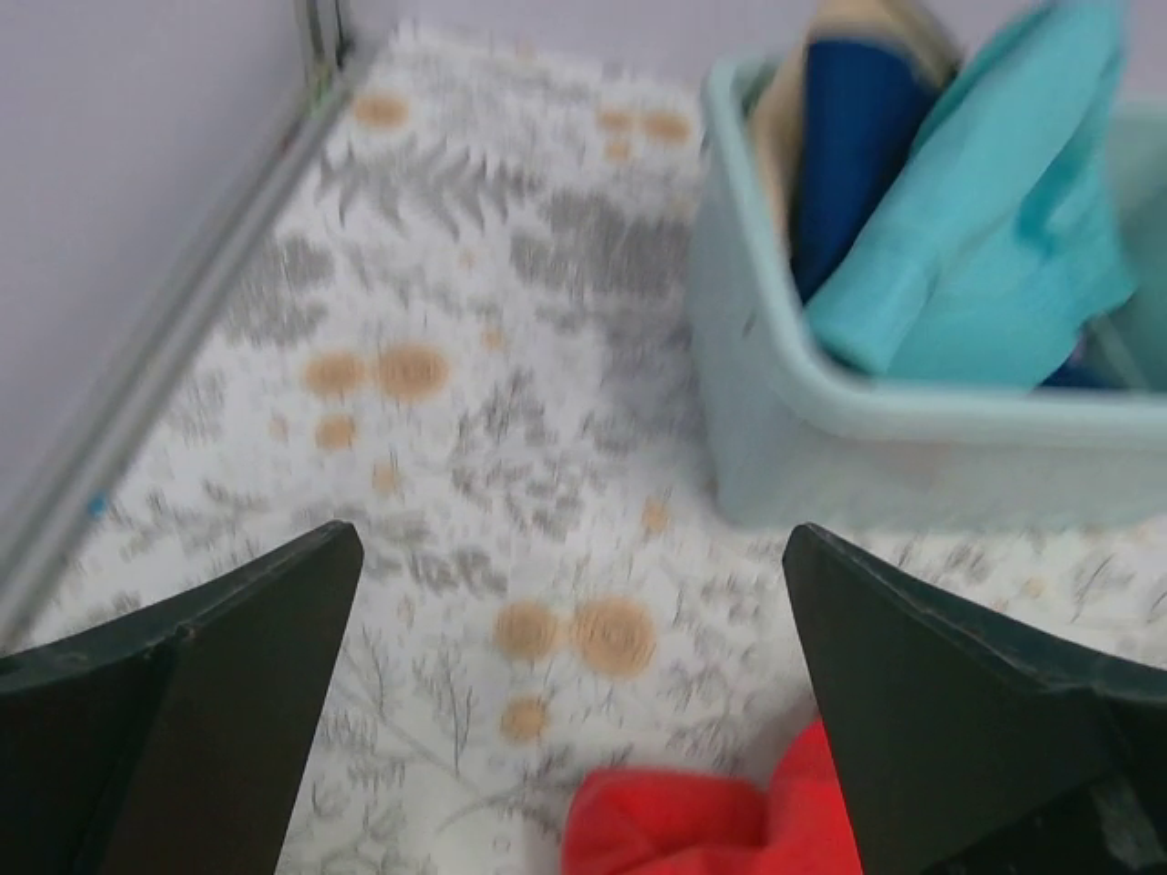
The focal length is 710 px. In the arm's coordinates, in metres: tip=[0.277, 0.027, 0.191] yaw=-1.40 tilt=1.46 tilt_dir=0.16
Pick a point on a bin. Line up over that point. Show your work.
Bin: at (825, 445)
Where the gripper would land: (522, 728)
Gap right in the image ≈ 0.106 m
Gap up in the image ≈ 0.084 m
Image right, in the arm's axes = (cos(yaw), sin(yaw)) = (cos(-1.40), sin(-1.40)) = (0.170, -0.985)
Image up, in the arm's axes = (-sin(yaw), cos(yaw)) = (0.985, 0.170)
Move = gap right × image right + gap up × image up = 0.106 × (0.170, -0.985) + 0.084 × (0.985, 0.170) = (0.101, -0.090) m
Target = tip + move = (0.277, 0.027) + (0.101, -0.090) = (0.378, -0.063) m
Distance to move = √(0.101² + (-0.090)²) = 0.135 m
Lined up to begin with (within 0.02 m)? 0.135 ≥ 0.02, so no
